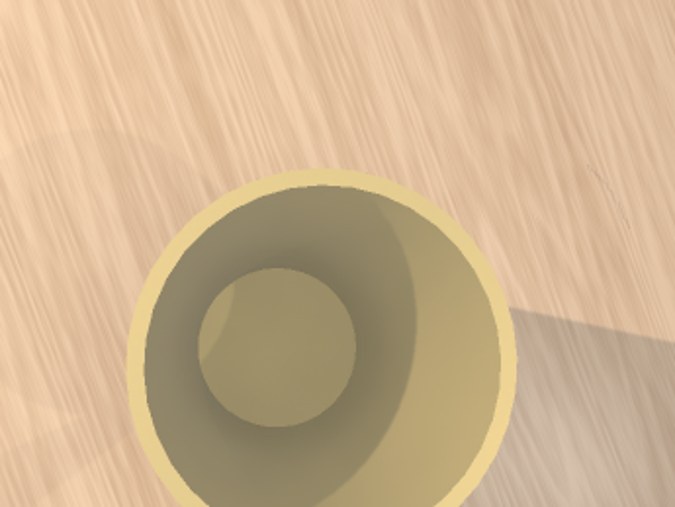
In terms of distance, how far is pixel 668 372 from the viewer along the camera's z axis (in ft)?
0.828

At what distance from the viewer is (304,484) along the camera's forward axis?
182 mm

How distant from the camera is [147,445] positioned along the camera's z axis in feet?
0.473

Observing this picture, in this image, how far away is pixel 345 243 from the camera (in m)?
0.191

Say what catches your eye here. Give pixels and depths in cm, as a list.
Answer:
- cup (321, 367): 23.1 cm

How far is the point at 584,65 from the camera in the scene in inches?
10.01

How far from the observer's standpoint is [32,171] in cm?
22.6

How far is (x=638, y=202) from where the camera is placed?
0.835 feet

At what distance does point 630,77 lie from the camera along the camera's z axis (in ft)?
0.842
